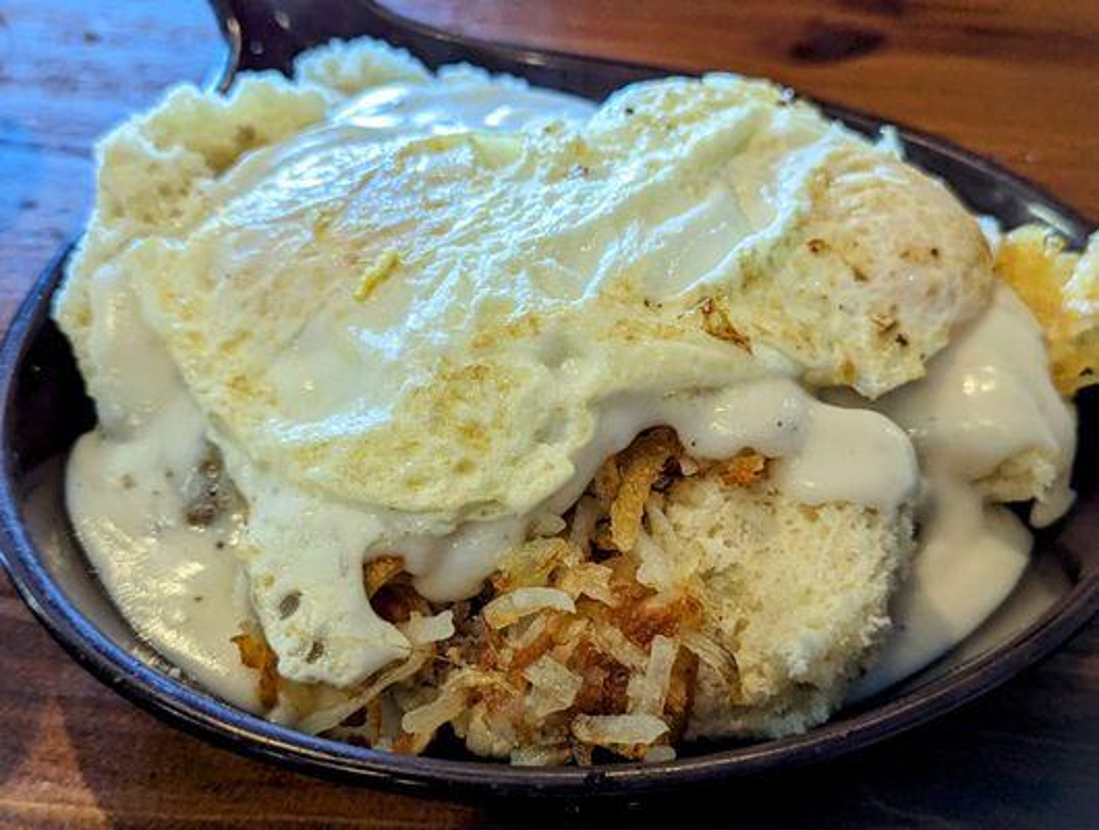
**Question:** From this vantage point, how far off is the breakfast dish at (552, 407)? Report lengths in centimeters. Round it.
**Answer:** About 29 cm.

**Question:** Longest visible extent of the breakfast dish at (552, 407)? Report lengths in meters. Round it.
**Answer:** About 0.17 m.

